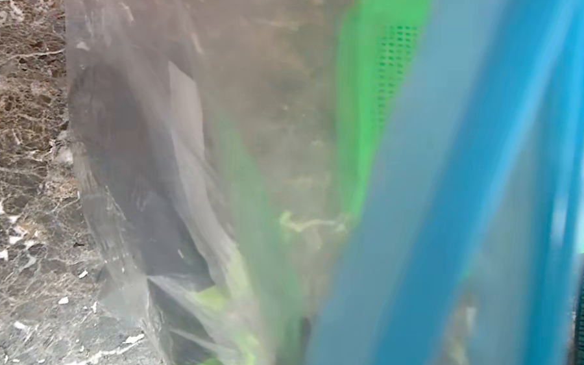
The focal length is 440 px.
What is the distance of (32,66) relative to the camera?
0.315 meters

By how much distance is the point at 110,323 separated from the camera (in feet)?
1.204

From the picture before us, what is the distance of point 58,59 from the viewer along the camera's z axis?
321mm

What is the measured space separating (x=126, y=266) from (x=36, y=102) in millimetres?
133

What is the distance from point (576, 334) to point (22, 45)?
80.2 centimetres

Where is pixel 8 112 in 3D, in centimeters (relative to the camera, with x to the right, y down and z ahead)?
(-20.0, -4.8, 31.4)

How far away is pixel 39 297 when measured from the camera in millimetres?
343

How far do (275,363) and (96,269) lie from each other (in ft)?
1.016

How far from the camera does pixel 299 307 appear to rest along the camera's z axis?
0.300 m

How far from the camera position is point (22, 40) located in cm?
30.9

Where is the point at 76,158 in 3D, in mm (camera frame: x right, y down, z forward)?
(-160, -20, 337)

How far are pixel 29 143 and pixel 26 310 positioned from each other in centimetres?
11.1

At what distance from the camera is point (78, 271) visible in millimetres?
351

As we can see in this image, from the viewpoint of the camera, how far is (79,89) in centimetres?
32.9

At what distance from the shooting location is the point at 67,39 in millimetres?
320

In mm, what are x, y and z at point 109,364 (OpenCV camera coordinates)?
(-138, 125, 372)
